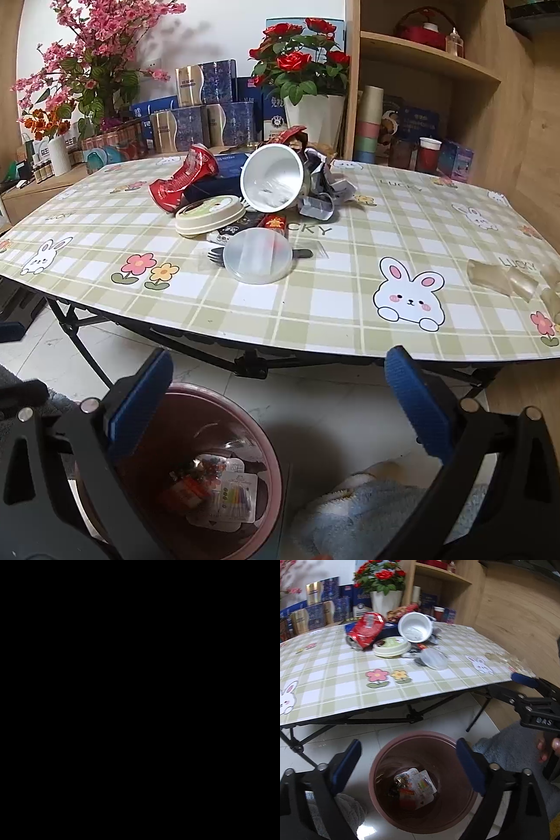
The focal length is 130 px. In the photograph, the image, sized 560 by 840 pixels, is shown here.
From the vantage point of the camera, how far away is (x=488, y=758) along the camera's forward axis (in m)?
0.346

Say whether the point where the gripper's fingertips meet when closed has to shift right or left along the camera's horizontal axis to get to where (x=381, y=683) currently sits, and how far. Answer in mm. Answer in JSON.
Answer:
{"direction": "left", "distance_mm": 52}

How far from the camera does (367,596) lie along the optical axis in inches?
24.61

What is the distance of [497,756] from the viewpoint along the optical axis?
1.004ft

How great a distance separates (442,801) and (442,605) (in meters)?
1.283

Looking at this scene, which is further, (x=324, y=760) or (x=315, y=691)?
(x=324, y=760)

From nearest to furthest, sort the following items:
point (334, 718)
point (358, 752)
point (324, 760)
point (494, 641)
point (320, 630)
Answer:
point (358, 752)
point (334, 718)
point (320, 630)
point (324, 760)
point (494, 641)

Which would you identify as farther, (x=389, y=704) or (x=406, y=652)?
(x=406, y=652)

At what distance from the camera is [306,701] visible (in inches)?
6.14

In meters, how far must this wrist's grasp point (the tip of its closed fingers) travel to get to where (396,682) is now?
0.118

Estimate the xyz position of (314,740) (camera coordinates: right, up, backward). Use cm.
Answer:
(-58.0, -22.4, -54.0)

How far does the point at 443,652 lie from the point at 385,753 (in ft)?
0.990

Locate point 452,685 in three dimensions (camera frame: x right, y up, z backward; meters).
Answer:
(0.060, 0.026, -0.243)

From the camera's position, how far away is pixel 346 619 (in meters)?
0.643

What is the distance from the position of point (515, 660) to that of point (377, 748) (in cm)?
78.0

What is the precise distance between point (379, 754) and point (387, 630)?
32.3cm

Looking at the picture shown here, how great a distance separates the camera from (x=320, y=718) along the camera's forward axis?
0.145 meters

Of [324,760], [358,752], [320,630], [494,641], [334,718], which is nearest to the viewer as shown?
[358,752]

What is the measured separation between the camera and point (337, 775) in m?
0.060

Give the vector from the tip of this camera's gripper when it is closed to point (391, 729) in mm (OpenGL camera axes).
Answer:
(-141, -126, -575)

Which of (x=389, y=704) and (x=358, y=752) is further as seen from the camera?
(x=389, y=704)

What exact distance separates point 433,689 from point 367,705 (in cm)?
11.1

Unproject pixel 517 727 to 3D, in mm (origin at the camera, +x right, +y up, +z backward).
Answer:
(267, -70, -279)

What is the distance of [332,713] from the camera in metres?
0.153

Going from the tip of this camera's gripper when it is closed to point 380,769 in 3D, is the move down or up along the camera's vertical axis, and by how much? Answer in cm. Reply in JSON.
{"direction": "down", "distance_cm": 13.9}

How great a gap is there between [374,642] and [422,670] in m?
0.159

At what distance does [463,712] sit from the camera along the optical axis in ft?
2.903
